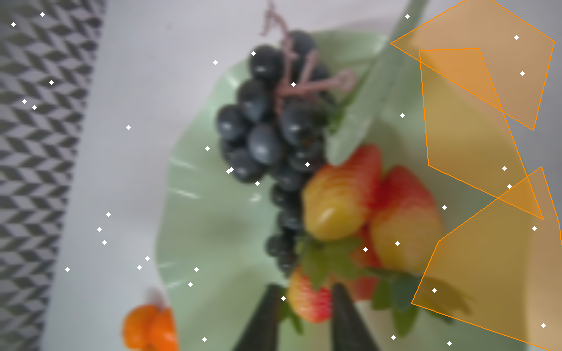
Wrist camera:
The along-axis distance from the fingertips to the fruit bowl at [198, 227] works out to 7.7 cm.
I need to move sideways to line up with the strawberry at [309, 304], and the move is 1.0 cm right.
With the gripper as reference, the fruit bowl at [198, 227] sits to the left.
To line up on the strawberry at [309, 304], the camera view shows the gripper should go down.
